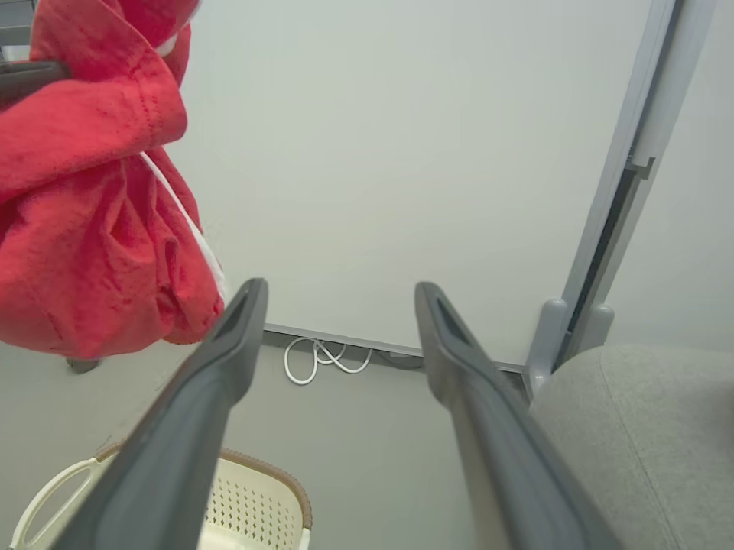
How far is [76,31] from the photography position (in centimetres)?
15.0

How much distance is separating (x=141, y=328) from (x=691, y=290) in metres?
0.82

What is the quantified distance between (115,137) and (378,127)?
530mm

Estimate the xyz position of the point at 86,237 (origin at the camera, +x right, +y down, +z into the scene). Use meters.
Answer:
(-0.119, -0.016, 0.150)

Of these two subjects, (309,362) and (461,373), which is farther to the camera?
(309,362)

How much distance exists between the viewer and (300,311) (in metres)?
0.82

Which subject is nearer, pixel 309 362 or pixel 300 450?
pixel 300 450

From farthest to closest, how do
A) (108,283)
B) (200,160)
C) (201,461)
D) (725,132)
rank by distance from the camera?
(200,160) → (725,132) → (108,283) → (201,461)

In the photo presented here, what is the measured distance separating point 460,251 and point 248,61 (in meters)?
0.49

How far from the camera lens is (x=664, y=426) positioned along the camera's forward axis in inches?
12.21

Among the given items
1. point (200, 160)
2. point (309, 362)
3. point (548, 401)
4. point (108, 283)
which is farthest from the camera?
point (309, 362)

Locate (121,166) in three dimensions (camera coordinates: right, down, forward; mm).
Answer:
(-110, -49, 160)

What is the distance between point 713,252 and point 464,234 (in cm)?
39.7

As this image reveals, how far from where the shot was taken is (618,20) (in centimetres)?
50.6

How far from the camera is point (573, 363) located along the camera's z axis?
44.7 centimetres

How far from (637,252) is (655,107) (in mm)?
229

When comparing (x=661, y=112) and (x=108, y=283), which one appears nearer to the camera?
(x=108, y=283)

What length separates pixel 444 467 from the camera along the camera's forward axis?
0.65 m

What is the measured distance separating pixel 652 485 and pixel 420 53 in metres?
0.58

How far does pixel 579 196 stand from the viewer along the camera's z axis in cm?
61.7

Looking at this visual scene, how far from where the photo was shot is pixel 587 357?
43.6cm

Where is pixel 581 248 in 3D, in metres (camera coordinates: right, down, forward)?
(0.365, -0.045, 0.656)

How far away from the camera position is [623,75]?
1.750 ft
